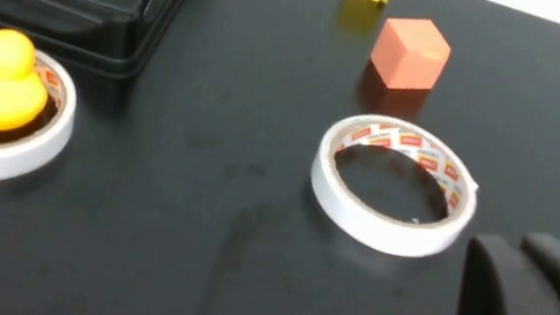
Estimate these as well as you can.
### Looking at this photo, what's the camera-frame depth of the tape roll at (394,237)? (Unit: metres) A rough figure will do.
Looks like 0.38 metres.

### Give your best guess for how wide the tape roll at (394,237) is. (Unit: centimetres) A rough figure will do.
Best guess: 9 centimetres.

